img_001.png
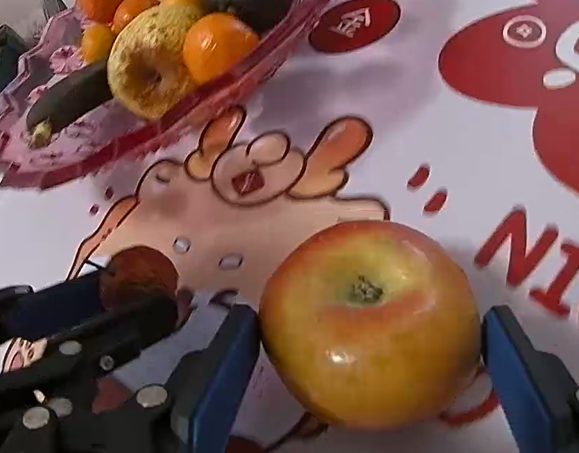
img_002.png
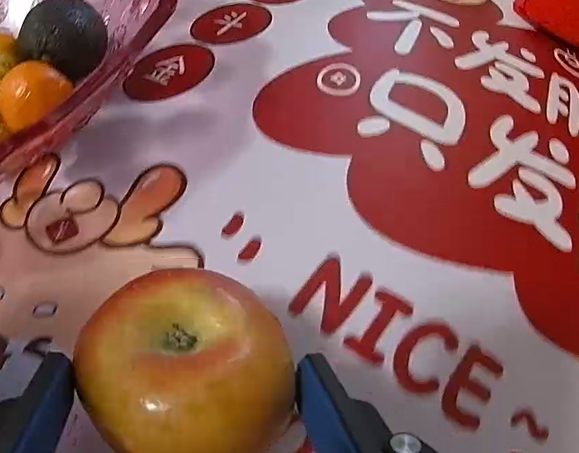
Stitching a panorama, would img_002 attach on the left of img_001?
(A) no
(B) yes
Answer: A
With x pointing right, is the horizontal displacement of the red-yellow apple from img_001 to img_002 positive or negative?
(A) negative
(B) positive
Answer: A
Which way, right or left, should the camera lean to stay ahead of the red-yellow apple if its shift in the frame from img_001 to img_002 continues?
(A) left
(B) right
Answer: A
